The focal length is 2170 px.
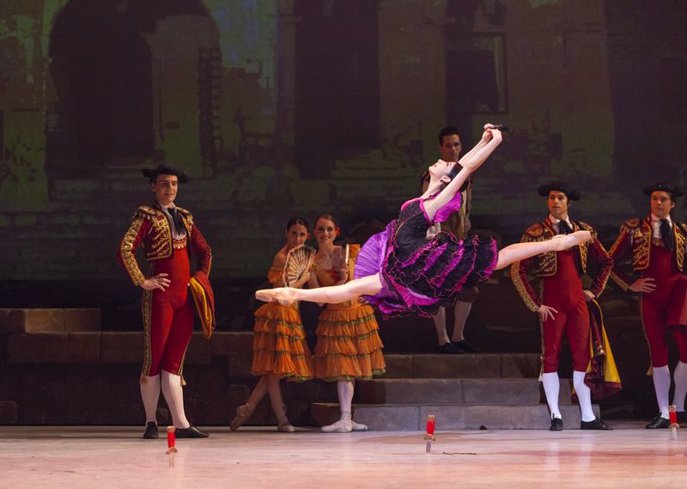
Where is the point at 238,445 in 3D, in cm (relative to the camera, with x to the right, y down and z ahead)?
(-60, 114, 1234)

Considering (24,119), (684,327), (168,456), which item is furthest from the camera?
(24,119)

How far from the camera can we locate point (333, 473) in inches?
368

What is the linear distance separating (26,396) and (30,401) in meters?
0.05

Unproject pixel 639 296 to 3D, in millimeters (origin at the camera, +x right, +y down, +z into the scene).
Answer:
(2249, 398, 16469)

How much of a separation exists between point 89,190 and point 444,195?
22.9 ft

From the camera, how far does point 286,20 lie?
18.2 metres

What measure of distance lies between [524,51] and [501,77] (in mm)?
297

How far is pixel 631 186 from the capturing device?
1797 centimetres

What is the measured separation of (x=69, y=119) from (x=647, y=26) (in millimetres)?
4893

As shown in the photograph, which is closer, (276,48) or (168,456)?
(168,456)

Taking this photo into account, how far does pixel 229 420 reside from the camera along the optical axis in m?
16.1

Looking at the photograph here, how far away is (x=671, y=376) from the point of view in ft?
57.2

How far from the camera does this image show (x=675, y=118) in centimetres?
1820

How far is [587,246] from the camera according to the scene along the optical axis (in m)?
15.6

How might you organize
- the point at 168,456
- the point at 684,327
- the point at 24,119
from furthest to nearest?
1. the point at 24,119
2. the point at 684,327
3. the point at 168,456

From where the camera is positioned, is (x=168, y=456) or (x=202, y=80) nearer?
(x=168, y=456)

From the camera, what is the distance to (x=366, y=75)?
18219 mm

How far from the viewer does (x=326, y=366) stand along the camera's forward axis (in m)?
14.6

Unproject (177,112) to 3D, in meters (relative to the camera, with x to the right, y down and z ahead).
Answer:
(-1.38, -1.10, 18.05)

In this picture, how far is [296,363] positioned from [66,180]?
4.03 meters

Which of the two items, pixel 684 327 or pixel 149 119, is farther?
pixel 149 119

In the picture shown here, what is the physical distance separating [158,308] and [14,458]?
2.79 m
